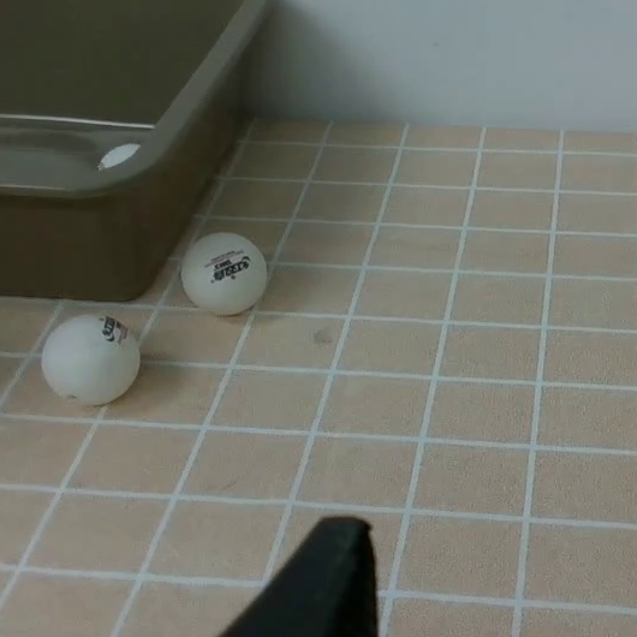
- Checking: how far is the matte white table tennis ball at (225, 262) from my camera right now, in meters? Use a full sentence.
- The distance from the camera to the matte white table tennis ball at (225, 262) is 0.511 meters.
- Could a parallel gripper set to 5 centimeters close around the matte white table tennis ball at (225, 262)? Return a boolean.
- true
